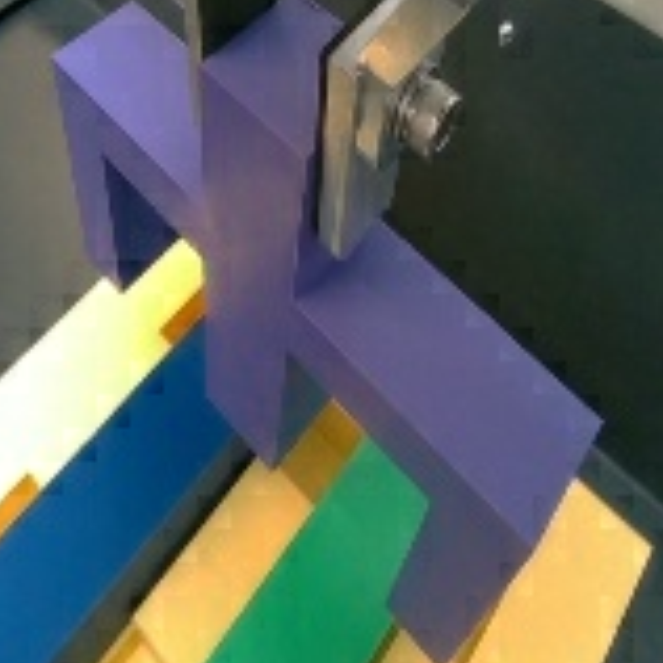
Along the viewing direction, how far away is the surface at (127,430), in metres? Format: JSON
Answer:
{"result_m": 0.234}
How far would I have to move to get from the surface at (69,140) to the surface at (375,438) in a straight line, in metres? Format: JSON
Answer:
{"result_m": 0.119}
Distance of the surface at (375,438) from the lens, in metres? Format: JSON
Answer:
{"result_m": 0.155}
